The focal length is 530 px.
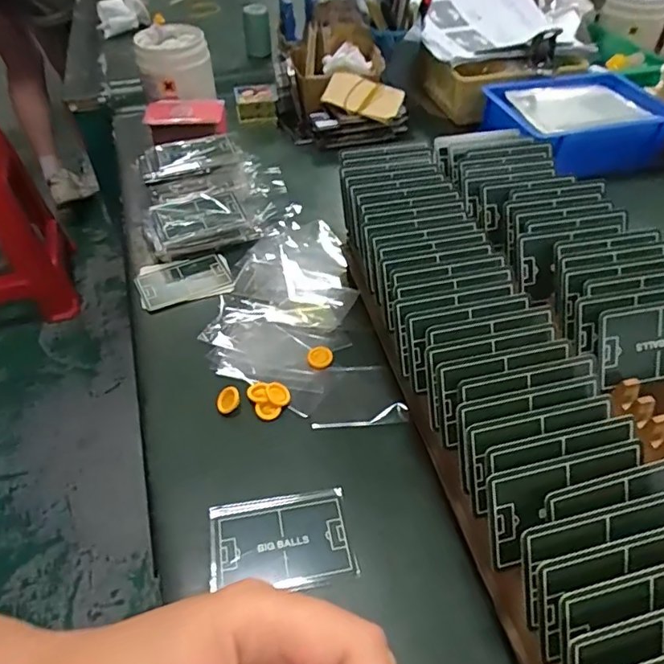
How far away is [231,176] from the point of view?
0.59 meters

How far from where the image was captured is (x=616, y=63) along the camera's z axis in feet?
2.39

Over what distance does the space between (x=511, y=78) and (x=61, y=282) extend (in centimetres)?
134.1

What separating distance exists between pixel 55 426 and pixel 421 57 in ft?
3.78

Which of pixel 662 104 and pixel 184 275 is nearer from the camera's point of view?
pixel 184 275

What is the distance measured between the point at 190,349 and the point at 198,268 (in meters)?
0.12

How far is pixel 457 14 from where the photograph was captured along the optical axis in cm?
81.7

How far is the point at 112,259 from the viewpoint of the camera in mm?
1708

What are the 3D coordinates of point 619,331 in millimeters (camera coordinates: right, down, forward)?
(177, 0, 328)

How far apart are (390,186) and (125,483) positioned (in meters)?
1.05

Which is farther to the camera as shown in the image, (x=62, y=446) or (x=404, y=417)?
(x=62, y=446)

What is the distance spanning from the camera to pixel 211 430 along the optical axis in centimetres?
40.0

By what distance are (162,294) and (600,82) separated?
0.61 metres

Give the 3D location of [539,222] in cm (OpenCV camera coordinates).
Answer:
(15.4, -8.1, 39.5)

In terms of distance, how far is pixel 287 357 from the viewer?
0.44 m

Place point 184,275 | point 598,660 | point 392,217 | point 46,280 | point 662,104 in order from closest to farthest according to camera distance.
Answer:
point 598,660 → point 392,217 → point 184,275 → point 662,104 → point 46,280

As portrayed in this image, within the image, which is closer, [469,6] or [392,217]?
[392,217]

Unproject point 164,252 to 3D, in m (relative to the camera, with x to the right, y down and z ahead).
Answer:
(-0.164, -0.077, 0.521)

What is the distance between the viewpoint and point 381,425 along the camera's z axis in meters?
0.40

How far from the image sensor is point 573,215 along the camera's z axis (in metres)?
0.40

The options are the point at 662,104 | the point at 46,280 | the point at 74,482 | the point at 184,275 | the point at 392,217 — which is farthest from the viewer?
the point at 46,280

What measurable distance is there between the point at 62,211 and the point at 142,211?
156.7 cm

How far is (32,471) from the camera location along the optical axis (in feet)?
3.97
